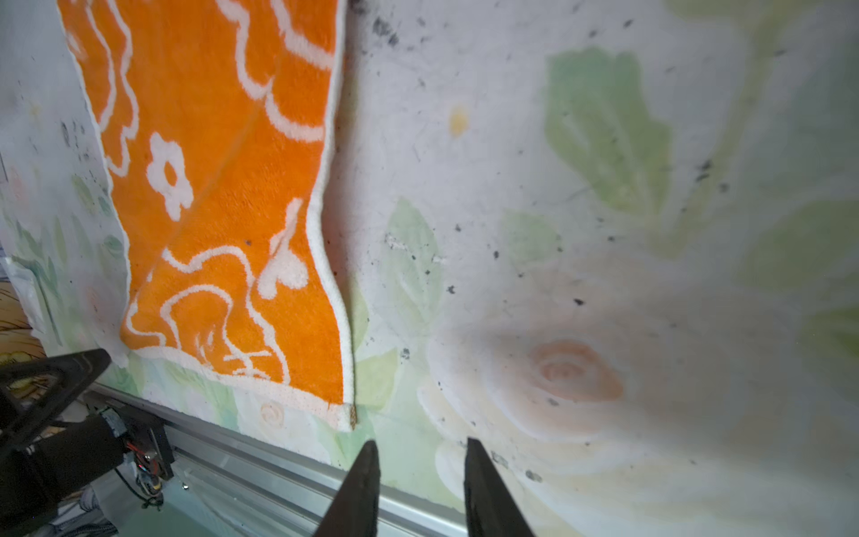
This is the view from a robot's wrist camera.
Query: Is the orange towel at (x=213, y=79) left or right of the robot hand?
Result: left
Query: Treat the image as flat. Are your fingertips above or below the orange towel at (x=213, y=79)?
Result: below
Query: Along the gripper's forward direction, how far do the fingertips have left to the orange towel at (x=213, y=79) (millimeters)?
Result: 125
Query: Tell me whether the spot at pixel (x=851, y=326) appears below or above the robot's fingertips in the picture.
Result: above
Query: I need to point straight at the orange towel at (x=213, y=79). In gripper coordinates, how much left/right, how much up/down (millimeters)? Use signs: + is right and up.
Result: -106, 107
